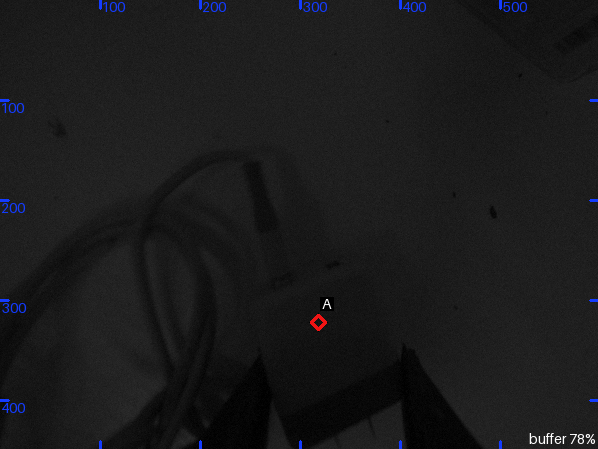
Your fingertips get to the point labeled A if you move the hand 0 centimetres to the left, 3 centimetres up and 1 centimetre back.
